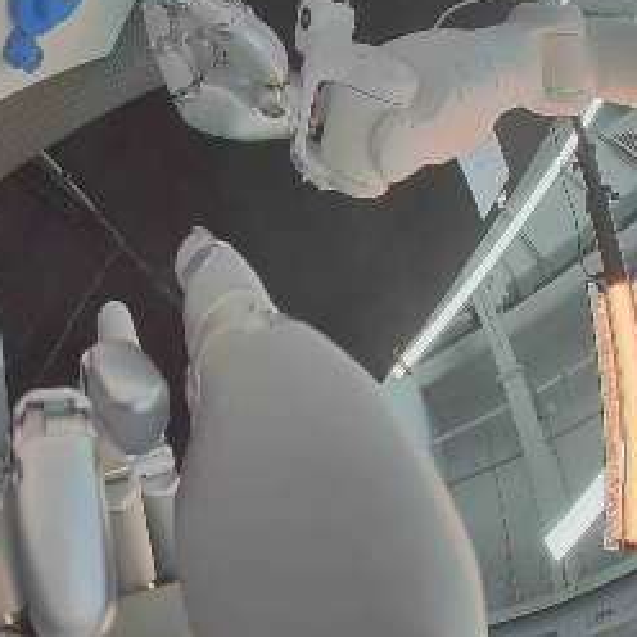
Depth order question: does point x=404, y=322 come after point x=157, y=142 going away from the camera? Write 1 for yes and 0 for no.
1
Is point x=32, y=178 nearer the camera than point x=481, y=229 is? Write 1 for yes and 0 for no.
1
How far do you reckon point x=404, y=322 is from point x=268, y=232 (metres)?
0.532m
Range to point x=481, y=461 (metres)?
2.625m
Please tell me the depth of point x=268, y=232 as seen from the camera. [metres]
0.968m
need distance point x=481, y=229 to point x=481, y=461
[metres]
1.958m
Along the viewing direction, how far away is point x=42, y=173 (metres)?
0.641m
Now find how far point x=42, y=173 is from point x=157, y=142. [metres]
0.301m
